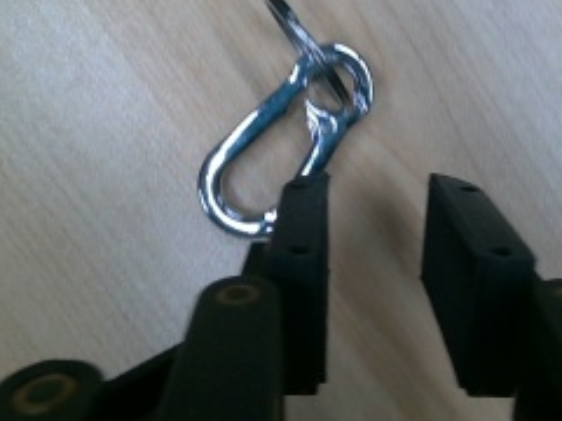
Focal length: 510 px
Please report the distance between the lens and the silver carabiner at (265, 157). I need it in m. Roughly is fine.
0.12 meters
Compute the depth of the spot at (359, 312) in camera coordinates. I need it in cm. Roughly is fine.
12 centimeters
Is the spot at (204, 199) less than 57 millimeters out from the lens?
No
